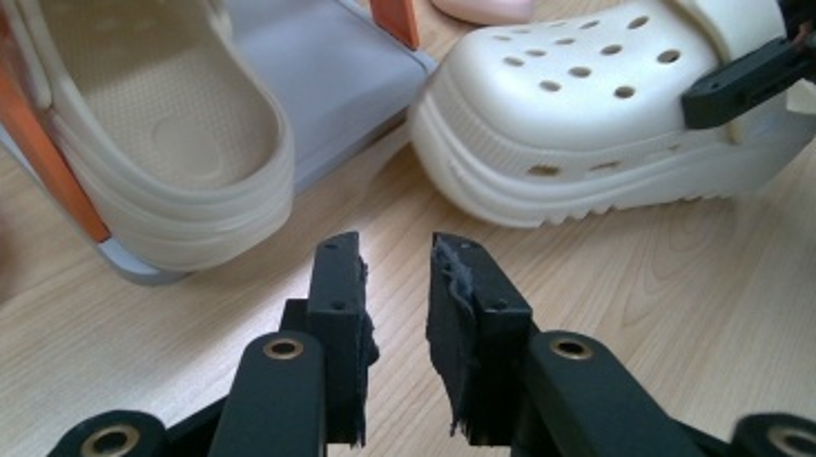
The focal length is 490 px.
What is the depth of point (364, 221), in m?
0.267
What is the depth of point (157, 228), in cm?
18.7
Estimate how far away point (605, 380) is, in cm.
6.6
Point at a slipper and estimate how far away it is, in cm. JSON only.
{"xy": [168, 128], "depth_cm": 21.8}
